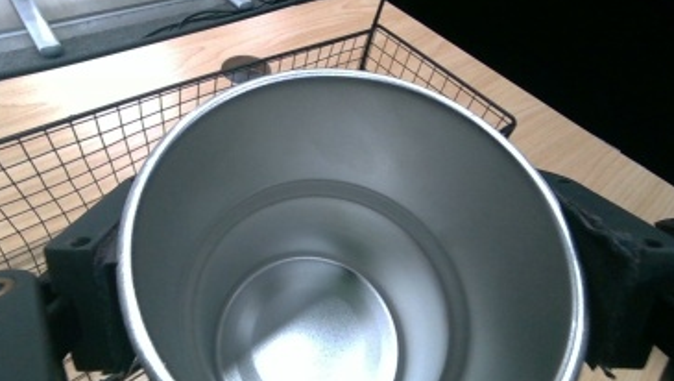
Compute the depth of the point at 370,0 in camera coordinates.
53.8 centimeters
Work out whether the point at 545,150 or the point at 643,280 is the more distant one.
The point at 545,150
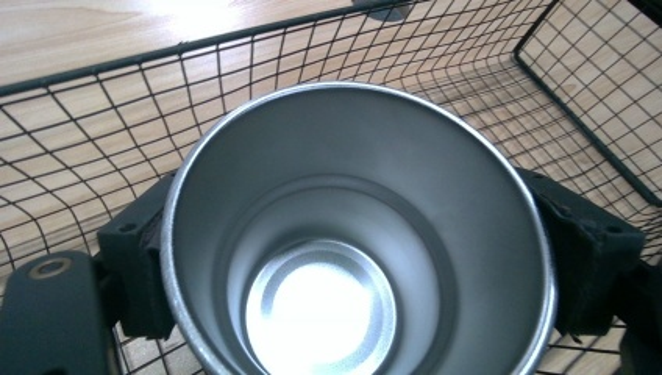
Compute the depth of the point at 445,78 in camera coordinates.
23.9 centimeters
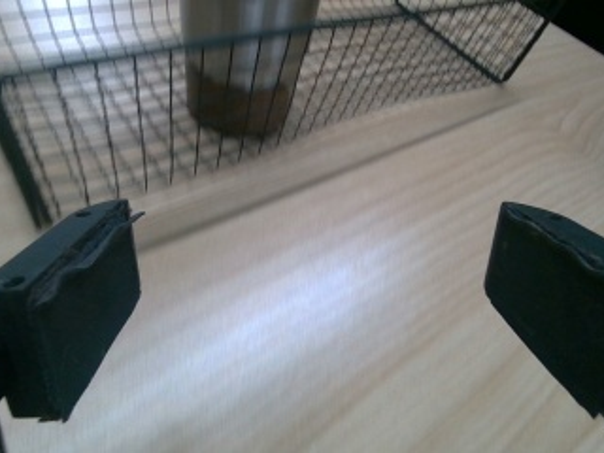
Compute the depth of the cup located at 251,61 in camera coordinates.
20.6 centimeters
